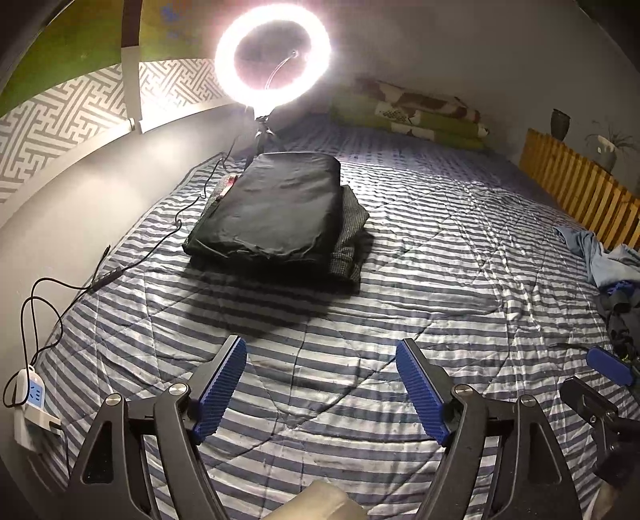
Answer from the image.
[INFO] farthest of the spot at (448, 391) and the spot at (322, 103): spot at (322, 103)
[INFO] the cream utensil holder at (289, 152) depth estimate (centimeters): No cream utensil holder visible
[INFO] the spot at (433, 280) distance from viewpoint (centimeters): 34.3
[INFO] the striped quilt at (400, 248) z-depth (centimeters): 39.9
